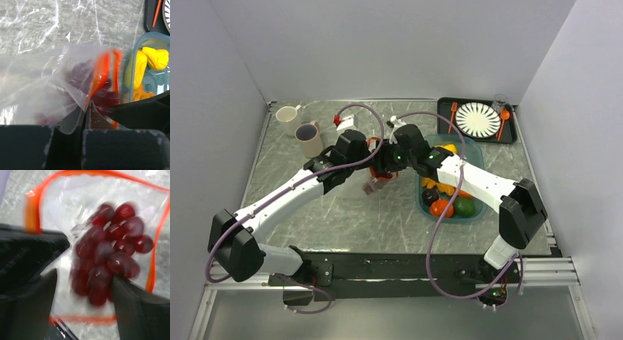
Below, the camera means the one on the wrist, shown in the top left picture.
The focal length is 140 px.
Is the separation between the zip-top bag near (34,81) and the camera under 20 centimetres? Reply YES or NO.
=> NO.
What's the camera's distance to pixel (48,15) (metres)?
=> 0.338
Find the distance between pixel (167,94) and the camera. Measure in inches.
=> 5.7
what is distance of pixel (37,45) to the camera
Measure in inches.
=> 12.8
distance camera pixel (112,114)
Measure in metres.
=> 0.185
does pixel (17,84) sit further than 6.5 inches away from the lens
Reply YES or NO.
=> YES.
